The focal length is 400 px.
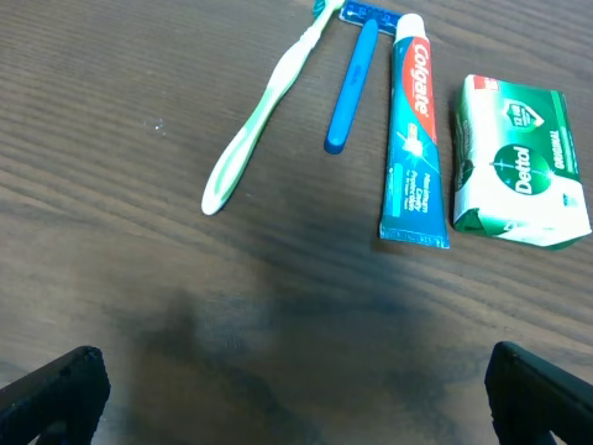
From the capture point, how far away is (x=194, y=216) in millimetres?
188

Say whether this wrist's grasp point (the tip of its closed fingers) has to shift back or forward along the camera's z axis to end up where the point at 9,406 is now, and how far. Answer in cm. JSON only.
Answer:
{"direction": "back", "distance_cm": 3.1}

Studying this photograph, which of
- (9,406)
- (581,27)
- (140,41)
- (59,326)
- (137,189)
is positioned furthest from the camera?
(581,27)

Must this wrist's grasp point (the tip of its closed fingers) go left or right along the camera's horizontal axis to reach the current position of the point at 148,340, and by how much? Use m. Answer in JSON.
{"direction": "left", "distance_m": 0.057}

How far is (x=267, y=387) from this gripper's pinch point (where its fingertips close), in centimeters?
7.4

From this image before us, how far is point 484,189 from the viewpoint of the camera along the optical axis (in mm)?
184

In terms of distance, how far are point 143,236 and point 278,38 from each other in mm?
147

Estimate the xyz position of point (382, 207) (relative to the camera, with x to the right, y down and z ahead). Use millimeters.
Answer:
(43, -8, 203)

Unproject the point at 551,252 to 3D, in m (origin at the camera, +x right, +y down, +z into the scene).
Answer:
(0.129, 0.015, 0.205)

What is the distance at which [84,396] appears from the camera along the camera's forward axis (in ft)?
0.281

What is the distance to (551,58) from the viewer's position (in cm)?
27.0

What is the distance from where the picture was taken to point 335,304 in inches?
7.04

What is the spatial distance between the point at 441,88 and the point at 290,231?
13.6 centimetres

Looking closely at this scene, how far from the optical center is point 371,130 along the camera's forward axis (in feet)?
0.733

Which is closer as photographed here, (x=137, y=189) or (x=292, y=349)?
(x=292, y=349)

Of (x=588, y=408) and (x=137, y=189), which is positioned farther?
(x=137, y=189)

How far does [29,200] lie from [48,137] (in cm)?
3.6

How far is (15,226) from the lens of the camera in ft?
0.573

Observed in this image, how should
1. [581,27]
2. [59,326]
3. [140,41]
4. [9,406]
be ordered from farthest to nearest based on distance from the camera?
[581,27] > [140,41] > [59,326] > [9,406]

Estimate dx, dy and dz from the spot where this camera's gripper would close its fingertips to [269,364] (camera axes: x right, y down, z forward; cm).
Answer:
(-0.8, 2.4, 6.9)

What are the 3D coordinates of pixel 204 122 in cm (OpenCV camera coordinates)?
(-4.9, -5.3, 21.1)

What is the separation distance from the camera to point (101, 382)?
0.094 m

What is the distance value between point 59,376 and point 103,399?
2.2cm

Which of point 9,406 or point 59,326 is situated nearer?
point 9,406

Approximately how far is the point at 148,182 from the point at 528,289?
19.0 centimetres

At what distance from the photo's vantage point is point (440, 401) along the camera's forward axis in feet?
0.549

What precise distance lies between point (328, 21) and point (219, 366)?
0.216 metres
